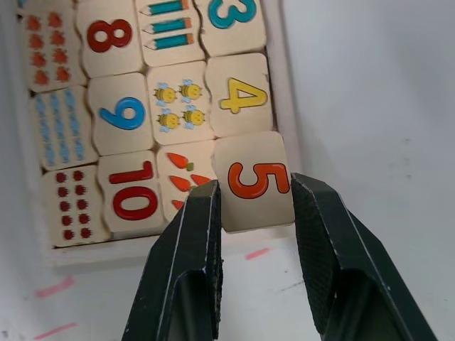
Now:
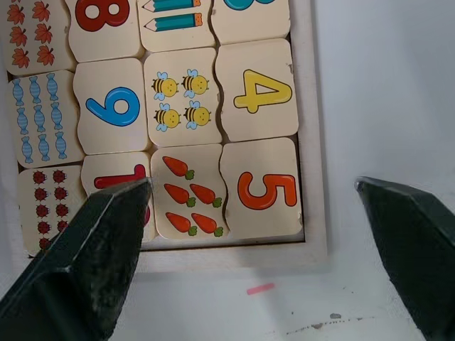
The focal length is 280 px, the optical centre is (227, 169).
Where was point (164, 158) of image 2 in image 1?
[168, 154]
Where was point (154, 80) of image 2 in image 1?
[156, 90]
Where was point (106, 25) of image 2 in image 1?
[113, 46]
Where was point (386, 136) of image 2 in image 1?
[350, 125]
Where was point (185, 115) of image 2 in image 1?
[183, 117]
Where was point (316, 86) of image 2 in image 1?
[289, 87]
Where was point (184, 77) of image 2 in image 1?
[181, 86]
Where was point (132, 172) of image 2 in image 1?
[141, 168]
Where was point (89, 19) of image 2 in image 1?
[98, 42]
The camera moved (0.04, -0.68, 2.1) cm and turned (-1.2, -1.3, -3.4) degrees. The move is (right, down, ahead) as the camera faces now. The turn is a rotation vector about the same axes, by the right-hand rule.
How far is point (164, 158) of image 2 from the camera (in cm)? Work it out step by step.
Match in image 1: (168, 154)
Lens distortion: small
Without the rotation = (168, 154) rotated by (1.2, 1.3, 3.4) degrees = (176, 145)
Disparity in y = 145 - 158 = -13 px
Pixels from centre = 145 - 169 = -24 px
Depth = (focal length · move down - pixels from centre · move ahead) / disparity = (280 · (-0.68) - (-24) · 2.1) / (-13) = (-190.4 - (-50.4)) / (-13) = -140 / (-13) = 10.8 cm
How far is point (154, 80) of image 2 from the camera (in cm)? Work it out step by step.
Match in image 1: (156, 90)
Lens distortion: small
Without the rotation = (156, 90) rotated by (1.2, 1.3, 3.4) degrees = (167, 80)
Disparity in x = 167 - 154 = 13 px
Pixels from centre = 167 - 227 = -60 px
Depth = (focal length · move right - pixels from centre · move ahead) / disparity = (280 · 0.04 - (-60) · 2.1) / 13 = (11.2 - (-126)) / 13 = 137.2 / 13 = 10.6 cm
